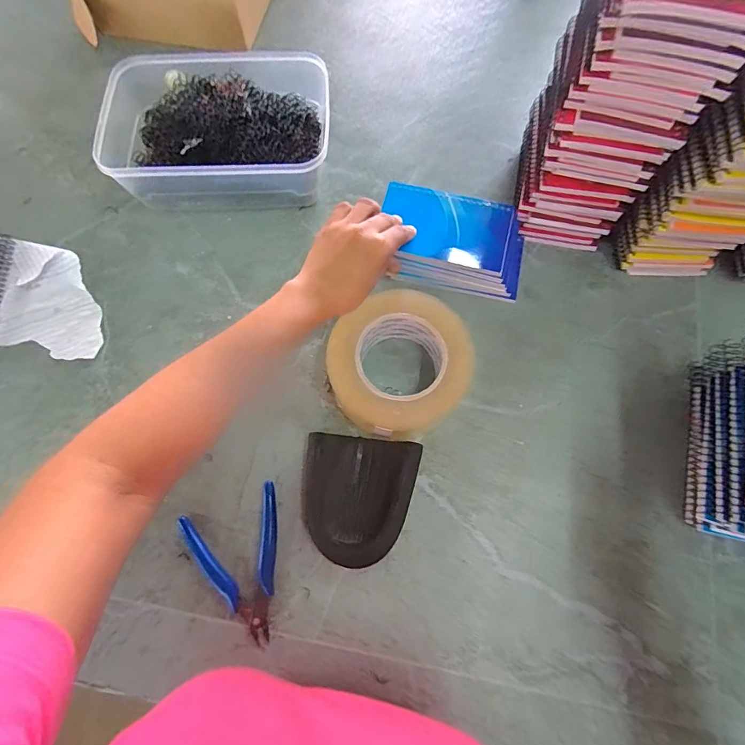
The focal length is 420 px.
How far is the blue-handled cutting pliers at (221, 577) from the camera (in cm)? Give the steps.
Edges: (265, 481), (265, 642)
Real size parallel to the image plane ≈ 13.8 cm
Apparent size = 642 − 481 = 161 px
Depth = focal length × real size ÷ apparent size = 420 × 13.8 ÷ 161 = 36.0 cm
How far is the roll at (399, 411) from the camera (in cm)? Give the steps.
Edges: (399, 288), (399, 440)
Real size parallel to the image plane ≈ 14.1 cm
Apparent size = 440 − 288 = 152 px
Depth = focal length × real size ÷ apparent size = 420 × 14.1 ÷ 152 = 39.0 cm
